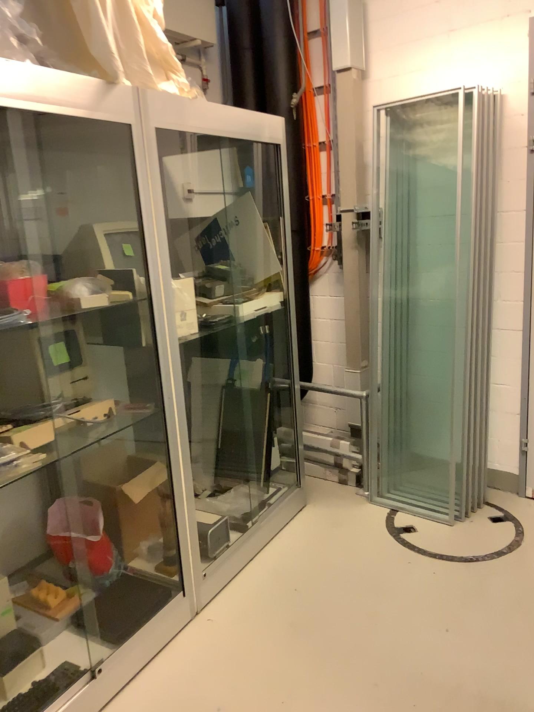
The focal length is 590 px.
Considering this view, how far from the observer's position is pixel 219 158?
2836 mm

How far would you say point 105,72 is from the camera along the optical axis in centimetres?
198

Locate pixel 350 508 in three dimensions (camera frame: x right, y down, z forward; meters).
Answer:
(0.45, 0.85, 3.13)

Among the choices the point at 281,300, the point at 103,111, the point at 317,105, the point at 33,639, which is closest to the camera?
the point at 103,111

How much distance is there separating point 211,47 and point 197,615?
9.71ft

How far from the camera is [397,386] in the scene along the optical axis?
3311mm

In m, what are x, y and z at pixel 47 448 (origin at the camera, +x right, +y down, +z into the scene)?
(-0.69, 0.32, 1.88)

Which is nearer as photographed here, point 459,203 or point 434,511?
point 459,203

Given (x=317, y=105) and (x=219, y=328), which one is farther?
(x=317, y=105)

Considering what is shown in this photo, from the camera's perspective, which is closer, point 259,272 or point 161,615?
point 161,615

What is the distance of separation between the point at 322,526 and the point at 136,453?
100 cm

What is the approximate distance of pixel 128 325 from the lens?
7.81 feet

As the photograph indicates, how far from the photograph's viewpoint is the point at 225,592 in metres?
2.51

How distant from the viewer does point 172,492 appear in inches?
89.8

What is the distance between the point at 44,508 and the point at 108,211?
4.71ft

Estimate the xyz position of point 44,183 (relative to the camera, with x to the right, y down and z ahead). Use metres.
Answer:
(-1.00, -0.74, 2.68)

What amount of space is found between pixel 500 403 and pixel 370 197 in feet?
4.32

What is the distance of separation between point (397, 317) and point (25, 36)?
218 cm

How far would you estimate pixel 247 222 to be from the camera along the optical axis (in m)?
2.77

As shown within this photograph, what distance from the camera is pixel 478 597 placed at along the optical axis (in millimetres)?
2342

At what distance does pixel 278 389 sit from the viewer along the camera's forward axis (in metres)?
3.29

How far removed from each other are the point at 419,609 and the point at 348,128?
2515mm

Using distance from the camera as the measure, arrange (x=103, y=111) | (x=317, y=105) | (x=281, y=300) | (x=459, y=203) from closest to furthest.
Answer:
1. (x=103, y=111)
2. (x=459, y=203)
3. (x=281, y=300)
4. (x=317, y=105)
